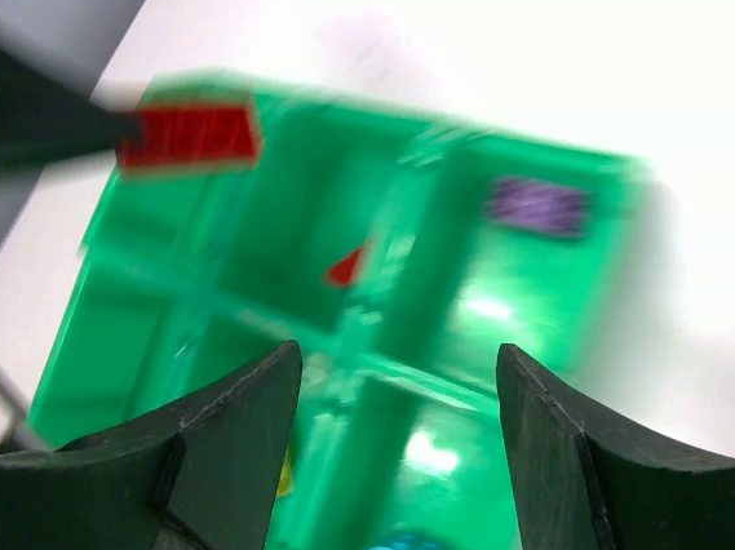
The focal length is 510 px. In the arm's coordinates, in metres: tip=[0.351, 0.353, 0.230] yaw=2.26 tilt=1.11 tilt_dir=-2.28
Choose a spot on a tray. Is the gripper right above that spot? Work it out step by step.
Tray: pixel (133, 307)
Spot straight below the gripper: (512, 378)
Offset right in the image ≈ -0.306 m
Offset up in the image ≈ 0.061 m
Image right, in the arm's axes = (cos(yaw), sin(yaw)) = (cos(2.26), sin(2.26)) = (-0.636, 0.772)
Image up, in the arm's axes = (-sin(yaw), cos(yaw)) = (-0.772, -0.636)
Move = offset right × image right + offset up × image up = -0.306 × (-0.636, 0.772) + 0.061 × (-0.772, -0.636) = (0.148, -0.275) m
Target = tip + move = (0.351, 0.353) + (0.148, -0.275) = (0.499, 0.078) m
Distance to move = √(0.148² + (-0.275)²) = 0.312 m
Lined up (within 0.02 m)? 0.312 ≥ 0.02, so no
